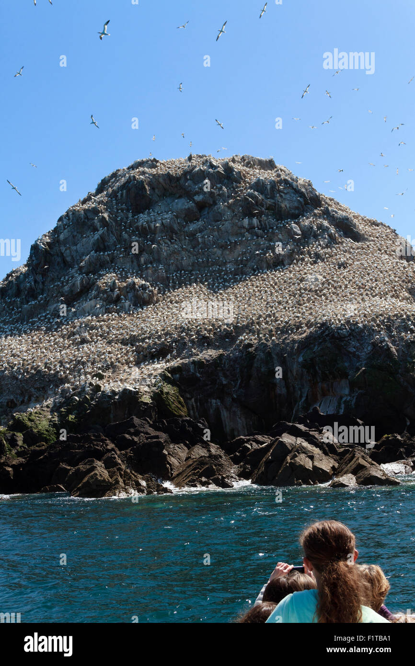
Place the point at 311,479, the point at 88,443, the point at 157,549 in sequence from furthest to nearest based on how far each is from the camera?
the point at 88,443
the point at 311,479
the point at 157,549

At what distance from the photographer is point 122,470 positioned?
1479 inches

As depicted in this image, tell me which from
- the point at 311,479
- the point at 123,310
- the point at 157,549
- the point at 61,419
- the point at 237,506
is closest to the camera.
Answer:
the point at 157,549

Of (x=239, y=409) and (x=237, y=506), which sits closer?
(x=237, y=506)

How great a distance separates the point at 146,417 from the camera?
5194 centimetres

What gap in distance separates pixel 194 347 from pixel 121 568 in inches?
1747

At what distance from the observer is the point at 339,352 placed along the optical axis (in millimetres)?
54469

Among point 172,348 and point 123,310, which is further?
point 123,310

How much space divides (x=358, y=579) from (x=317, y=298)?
62375mm

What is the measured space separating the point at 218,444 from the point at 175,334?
1524cm

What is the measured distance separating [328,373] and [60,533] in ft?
113

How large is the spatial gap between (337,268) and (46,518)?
53748 millimetres

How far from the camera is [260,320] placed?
204 feet

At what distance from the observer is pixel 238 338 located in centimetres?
6081

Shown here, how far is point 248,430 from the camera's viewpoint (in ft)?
184

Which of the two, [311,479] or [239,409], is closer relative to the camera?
[311,479]

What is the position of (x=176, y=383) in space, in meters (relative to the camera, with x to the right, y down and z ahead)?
(-3.05, 4.99, 57.03)

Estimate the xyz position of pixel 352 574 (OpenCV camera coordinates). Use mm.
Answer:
(1033, 1722, 4113)

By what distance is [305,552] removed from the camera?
427 cm

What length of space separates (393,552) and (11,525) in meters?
18.0

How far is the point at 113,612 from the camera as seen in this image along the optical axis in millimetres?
13641

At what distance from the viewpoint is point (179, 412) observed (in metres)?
54.6

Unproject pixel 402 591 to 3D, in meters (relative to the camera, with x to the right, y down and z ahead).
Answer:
(4.68, 6.22, 13.88)
